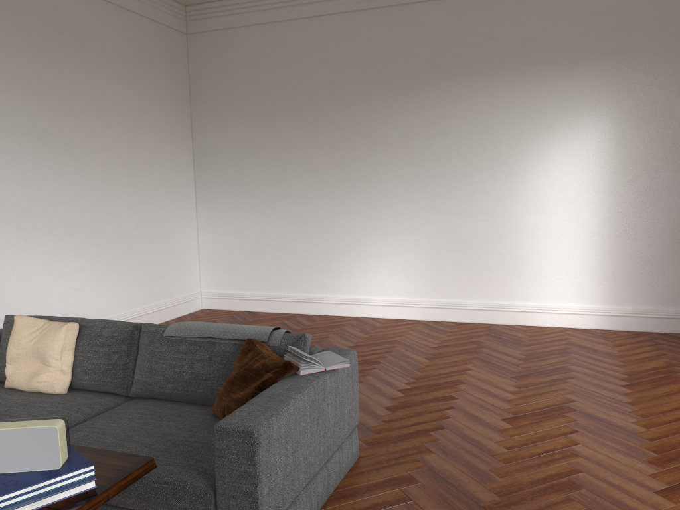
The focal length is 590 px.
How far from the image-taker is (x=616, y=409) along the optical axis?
13.4 ft

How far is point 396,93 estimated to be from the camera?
6855 millimetres

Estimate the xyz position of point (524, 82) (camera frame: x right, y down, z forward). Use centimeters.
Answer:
(200, -201, 636)

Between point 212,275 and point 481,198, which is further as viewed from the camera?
point 212,275

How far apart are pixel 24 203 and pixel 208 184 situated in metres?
2.77

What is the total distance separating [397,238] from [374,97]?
66.3 inches

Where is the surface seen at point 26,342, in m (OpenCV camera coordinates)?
(-1.93, 0.46, 3.62)

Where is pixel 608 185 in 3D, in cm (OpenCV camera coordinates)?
(283, -87, 621)

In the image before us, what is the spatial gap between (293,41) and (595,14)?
341cm

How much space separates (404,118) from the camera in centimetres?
686

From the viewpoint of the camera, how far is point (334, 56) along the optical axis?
7.05 meters

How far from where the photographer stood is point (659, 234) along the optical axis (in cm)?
610

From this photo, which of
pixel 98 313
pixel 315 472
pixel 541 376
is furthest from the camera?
pixel 98 313

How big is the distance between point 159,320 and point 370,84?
3840 mm

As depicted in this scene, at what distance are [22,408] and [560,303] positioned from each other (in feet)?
17.5

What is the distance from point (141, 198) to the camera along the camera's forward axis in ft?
22.8

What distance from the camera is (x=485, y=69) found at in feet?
21.3

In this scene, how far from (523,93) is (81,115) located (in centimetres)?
467

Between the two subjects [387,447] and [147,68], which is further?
[147,68]

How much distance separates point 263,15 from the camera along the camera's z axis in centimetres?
726

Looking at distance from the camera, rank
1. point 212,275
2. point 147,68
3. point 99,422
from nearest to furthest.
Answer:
1. point 99,422
2. point 147,68
3. point 212,275

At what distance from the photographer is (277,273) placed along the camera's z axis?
25.2ft

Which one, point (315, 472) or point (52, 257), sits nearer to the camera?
point (315, 472)
